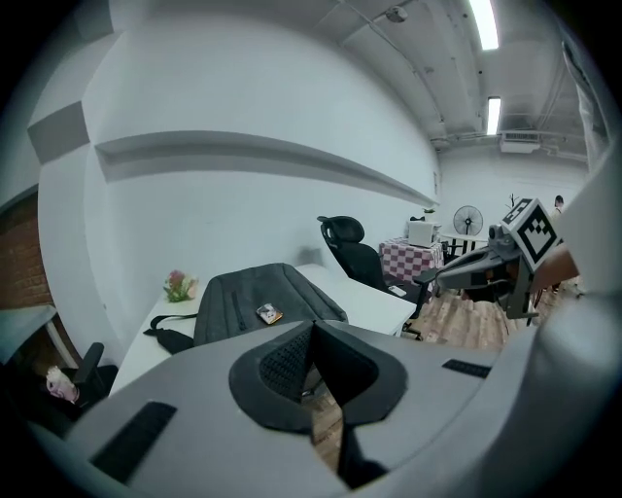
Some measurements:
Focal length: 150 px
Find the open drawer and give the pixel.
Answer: I don't see any open drawer in this image.
Where in the image can you see the backpack?
Answer: column 255, row 305
How far off is pixel column 266, row 244 from whoever took this picture, in meters? Reply in plain English.
Answer: The distance between the camera and pixel column 266, row 244 comes out to 0.90m.
